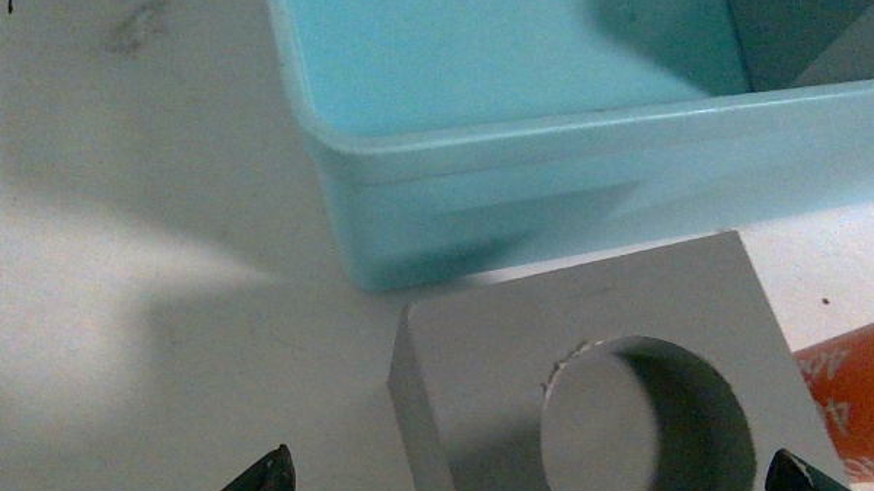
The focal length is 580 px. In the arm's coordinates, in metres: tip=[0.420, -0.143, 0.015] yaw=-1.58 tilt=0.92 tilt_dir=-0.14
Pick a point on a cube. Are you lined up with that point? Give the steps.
Cube: at (481, 429)
Where the gripper would land if it went straight down: (495, 469)
Error right in the picture ≈ -0.003 m
Error up in the picture ≈ 0.008 m
Picture right, in the arm's axes = (cos(yaw), sin(yaw)) = (cos(-1.58), sin(-1.58)) = (-0.009, -1.000)
Picture up, in the arm's axes = (-sin(yaw), cos(yaw)) = (1.000, -0.009)
Move = error right · picture right + error up · picture up = -0.003 · (-0.009, -1.000) + 0.008 · (1.000, -0.009) = (0.008, 0.003) m
Target = tip + move = (0.420, -0.143) + (0.008, 0.003) = (0.428, -0.140) m
Length of the move = √(0.008² + 0.003²) = 0.009 m
Lined up (within 0.02 m)? 0.009 < 0.02, so yes
